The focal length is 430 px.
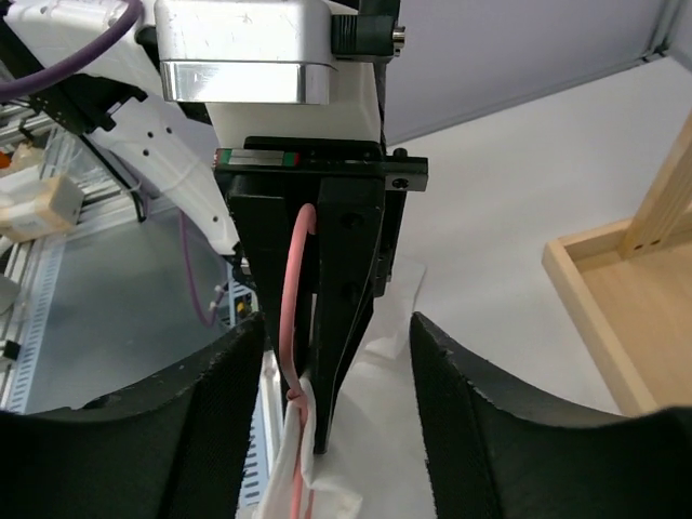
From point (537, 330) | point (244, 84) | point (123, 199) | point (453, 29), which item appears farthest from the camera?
point (123, 199)

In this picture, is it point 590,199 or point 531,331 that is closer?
point 531,331

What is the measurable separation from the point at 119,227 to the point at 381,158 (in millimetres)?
803

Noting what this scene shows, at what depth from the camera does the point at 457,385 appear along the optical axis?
0.298 ft

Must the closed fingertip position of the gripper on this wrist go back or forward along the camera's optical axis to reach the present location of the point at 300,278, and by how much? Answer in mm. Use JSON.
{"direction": "forward", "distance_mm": 22}

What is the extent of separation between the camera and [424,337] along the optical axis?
12.9 cm

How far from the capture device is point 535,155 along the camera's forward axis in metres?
0.68

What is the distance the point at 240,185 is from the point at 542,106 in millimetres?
750

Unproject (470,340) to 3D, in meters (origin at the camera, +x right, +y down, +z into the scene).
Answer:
(0.161, 0.099, 0.544)

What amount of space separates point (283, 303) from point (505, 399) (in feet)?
0.31

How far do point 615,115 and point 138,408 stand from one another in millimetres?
829

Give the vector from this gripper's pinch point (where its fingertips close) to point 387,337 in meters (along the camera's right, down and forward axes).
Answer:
(0.060, 0.081, 0.423)

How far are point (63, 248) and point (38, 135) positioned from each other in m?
0.45

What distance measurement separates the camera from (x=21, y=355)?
69.8 cm

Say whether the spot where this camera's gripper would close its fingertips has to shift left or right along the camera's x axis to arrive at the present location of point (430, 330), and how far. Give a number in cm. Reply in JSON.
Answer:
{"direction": "right", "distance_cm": 2.9}

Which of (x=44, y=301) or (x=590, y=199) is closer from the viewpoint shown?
(x=590, y=199)

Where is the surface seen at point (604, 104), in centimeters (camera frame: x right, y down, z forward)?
(43.9, -26.9, 71.0)

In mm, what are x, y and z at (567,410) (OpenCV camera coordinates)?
(39, 26, 73)

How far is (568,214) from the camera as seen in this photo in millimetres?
611

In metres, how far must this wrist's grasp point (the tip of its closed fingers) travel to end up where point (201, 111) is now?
0.18

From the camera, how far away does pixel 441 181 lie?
0.70 m

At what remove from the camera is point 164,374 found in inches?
3.66

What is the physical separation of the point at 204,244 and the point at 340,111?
65.4cm

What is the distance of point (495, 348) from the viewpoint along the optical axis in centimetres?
53.1

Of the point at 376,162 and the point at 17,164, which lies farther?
the point at 17,164

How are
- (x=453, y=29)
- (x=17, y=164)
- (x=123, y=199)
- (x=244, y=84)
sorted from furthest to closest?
1. (x=17, y=164)
2. (x=123, y=199)
3. (x=453, y=29)
4. (x=244, y=84)

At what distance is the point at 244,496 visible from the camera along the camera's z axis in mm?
502
